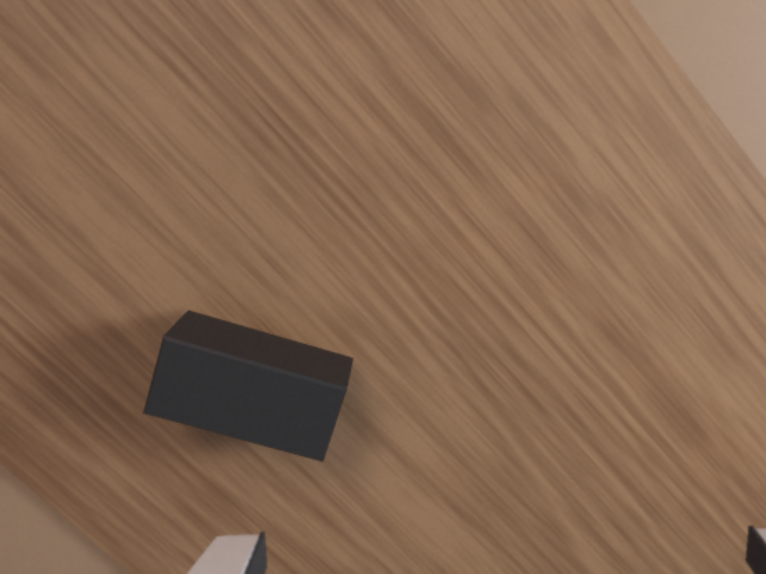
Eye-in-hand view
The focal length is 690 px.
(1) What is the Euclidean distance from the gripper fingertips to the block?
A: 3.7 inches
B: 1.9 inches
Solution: A
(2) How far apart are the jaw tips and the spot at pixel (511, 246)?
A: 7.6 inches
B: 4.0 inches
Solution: B
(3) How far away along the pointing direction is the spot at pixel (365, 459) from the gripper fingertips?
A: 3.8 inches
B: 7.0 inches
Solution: A
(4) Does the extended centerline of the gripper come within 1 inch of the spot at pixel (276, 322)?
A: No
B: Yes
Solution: A
